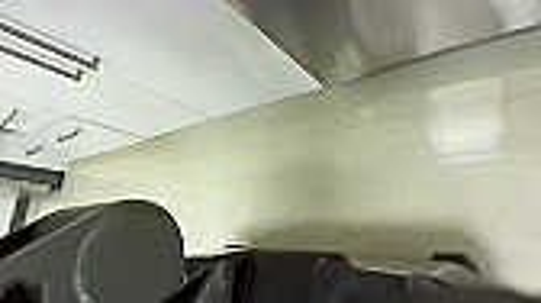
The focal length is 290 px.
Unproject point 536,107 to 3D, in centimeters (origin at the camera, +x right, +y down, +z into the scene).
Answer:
(55.5, -9.1, 60.5)

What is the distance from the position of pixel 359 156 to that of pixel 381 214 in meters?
0.165

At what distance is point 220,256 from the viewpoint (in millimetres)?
691

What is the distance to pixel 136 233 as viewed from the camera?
27.0cm

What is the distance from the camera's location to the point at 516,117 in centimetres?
62.2

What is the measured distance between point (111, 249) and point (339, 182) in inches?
26.03

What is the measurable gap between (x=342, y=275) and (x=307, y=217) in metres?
0.371

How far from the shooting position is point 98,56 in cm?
74.7

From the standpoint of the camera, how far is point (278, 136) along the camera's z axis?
3.275 feet

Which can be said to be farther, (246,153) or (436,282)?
(246,153)

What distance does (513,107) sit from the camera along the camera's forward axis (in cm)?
62.9

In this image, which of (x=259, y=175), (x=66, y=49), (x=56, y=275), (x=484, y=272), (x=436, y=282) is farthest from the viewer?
(x=259, y=175)

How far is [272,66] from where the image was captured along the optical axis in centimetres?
74.2

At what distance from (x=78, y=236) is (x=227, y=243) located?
80.7 centimetres

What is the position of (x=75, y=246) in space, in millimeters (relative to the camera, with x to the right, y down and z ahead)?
(-165, 81, 247)

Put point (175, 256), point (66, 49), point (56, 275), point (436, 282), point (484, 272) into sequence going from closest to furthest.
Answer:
1. point (56, 275)
2. point (175, 256)
3. point (436, 282)
4. point (484, 272)
5. point (66, 49)

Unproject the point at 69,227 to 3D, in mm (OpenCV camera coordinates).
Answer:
(-174, 66, 252)

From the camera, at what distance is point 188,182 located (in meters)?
1.261

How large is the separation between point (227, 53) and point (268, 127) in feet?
1.218

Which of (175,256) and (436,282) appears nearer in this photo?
(175,256)

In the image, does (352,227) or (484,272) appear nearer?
(484,272)

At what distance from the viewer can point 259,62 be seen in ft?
2.419

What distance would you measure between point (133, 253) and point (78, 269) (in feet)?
0.139
